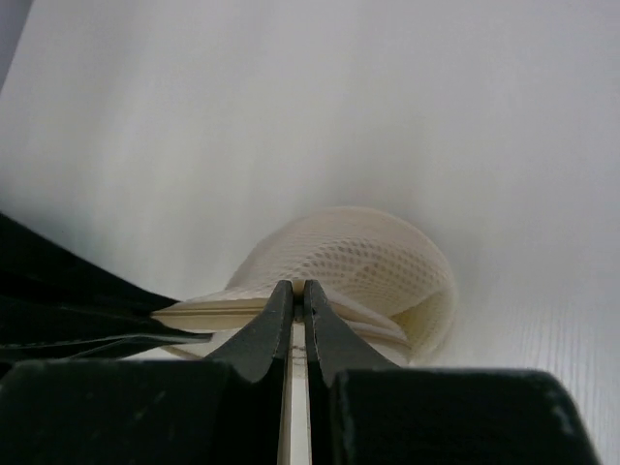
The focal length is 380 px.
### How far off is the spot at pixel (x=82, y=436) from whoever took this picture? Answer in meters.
0.030 m.

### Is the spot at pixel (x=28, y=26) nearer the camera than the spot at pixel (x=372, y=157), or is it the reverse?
The spot at pixel (x=372, y=157).

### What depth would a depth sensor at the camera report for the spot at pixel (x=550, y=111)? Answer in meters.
0.319 m.

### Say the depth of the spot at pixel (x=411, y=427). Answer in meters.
0.031 m.

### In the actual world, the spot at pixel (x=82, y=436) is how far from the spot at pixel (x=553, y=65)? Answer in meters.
0.411 m.

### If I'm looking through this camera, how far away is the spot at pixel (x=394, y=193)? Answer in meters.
0.353 m.

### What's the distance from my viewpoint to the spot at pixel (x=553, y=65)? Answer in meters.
0.327 m.

